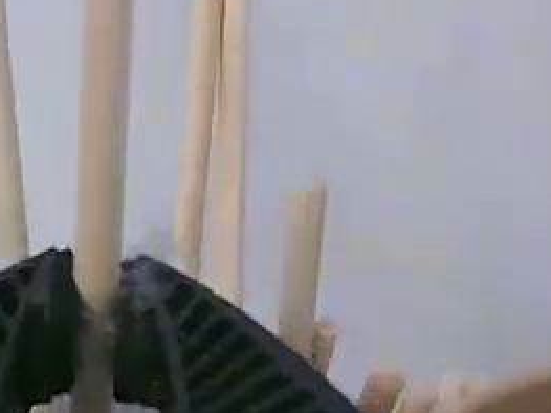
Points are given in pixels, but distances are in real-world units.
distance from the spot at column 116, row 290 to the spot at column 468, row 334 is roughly 10 inches
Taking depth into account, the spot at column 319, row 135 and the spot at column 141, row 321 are 9 inches apart.
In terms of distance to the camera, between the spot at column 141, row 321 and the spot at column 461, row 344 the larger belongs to the spot at column 461, row 344.
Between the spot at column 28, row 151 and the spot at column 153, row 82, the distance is 3 inches.
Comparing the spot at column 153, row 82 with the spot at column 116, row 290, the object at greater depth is the spot at column 153, row 82.
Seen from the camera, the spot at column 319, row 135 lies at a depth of 13 inches.
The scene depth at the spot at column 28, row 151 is 15 inches.
